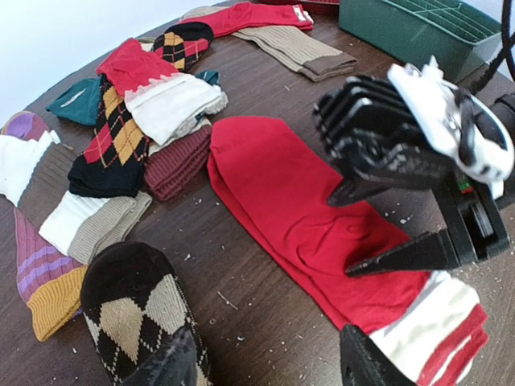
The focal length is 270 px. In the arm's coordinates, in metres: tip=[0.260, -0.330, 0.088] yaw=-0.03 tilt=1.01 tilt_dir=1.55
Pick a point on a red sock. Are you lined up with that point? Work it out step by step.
Red sock: pixel (274, 184)
Where the gripper would land if lowered vertically: (270, 347)
Gap right in the picture ≈ 0.003 m
Gap up in the picture ≈ 0.117 m
Picture right, in the arm's axes = (cos(yaw), sin(yaw)) = (cos(-0.03), sin(-0.03)) = (1.000, -0.030)
Picture up, in the arm's axes = (-sin(yaw), cos(yaw)) = (0.030, 1.000)
Move = gap right × picture right + gap up × picture up = 0.003 × (1.000, -0.030) + 0.117 × (0.030, 1.000) = (0.007, 0.117) m
Goal = tip + move = (0.260, -0.330) + (0.007, 0.117) = (0.267, -0.213) m
Distance to move = √(0.007² + 0.117²) = 0.117 m
Lined up (within 0.02 m)? 0.117 ≥ 0.02, so no
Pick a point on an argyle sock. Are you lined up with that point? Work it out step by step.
Argyle sock: pixel (134, 305)
Where the gripper would land if lowered vertically: (270, 347)
Gap right in the picture ≈ -0.092 m
Gap up in the picture ≈ 0.019 m
Picture right, in the arm's axes = (cos(yaw), sin(yaw)) = (cos(-0.03), sin(-0.03)) = (1.000, -0.030)
Picture up, in the arm's axes = (-sin(yaw), cos(yaw)) = (0.030, 1.000)
Move = gap right × picture right + gap up × picture up = -0.092 × (1.000, -0.030) + 0.019 × (0.030, 1.000) = (-0.091, 0.022) m
Goal = tip + move = (0.260, -0.330) + (-0.091, 0.022) = (0.169, -0.308) m
Distance to move = √((-0.091)² + 0.022²) = 0.094 m
Lined up (within 0.02 m)? 0.094 ≥ 0.02, so no
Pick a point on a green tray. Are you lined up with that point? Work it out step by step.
Green tray: pixel (414, 30)
Where the gripper would land if lowered vertically: (270, 347)
Gap right in the picture ≈ 0.191 m
Gap up in the picture ≈ 0.331 m
Picture right, in the arm's axes = (cos(yaw), sin(yaw)) = (cos(-0.03), sin(-0.03)) = (1.000, -0.030)
Picture up, in the arm's axes = (-sin(yaw), cos(yaw)) = (0.030, 1.000)
Move = gap right × picture right + gap up × picture up = 0.191 × (1.000, -0.030) + 0.331 × (0.030, 1.000) = (0.201, 0.325) m
Goal = tip + move = (0.260, -0.330) + (0.201, 0.325) = (0.461, -0.005) m
Distance to move = √(0.201² + 0.325²) = 0.382 m
Lined up (within 0.02 m)? 0.382 ≥ 0.02, so no
